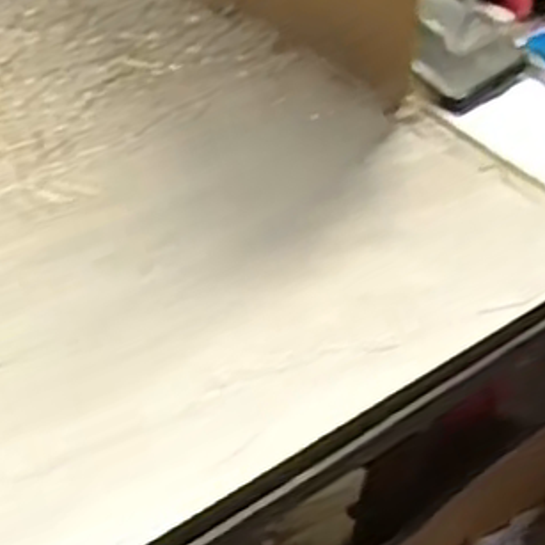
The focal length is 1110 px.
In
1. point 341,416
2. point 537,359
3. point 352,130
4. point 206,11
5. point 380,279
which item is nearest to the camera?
point 341,416

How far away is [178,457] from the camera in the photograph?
50.3cm

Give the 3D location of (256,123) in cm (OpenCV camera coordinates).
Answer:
(-1.1, -9.2, 70.8)

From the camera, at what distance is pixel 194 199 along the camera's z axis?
638 mm

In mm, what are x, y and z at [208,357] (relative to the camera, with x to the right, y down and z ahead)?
(-32, 42, 551)

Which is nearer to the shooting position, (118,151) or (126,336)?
(126,336)

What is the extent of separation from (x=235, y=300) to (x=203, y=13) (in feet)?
0.954

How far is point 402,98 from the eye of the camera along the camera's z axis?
72.6cm

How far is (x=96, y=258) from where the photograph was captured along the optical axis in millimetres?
585

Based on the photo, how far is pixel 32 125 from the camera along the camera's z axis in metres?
0.684

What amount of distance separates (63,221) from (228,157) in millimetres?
118

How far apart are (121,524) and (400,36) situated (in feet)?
1.185

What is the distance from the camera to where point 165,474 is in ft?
1.621

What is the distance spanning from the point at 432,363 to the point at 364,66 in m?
0.253

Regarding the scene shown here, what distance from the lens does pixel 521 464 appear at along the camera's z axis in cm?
102.5

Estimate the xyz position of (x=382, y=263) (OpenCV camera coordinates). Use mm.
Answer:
(60, -4, 619)

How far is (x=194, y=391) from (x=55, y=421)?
70 millimetres

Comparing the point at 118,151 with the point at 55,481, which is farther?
the point at 118,151

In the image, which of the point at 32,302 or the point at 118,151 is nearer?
the point at 32,302

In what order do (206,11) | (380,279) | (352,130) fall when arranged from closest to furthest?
(380,279) < (352,130) < (206,11)

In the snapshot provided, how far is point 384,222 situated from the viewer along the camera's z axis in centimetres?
64.8

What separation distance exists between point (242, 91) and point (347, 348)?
24.0cm

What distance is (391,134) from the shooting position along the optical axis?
0.712 meters
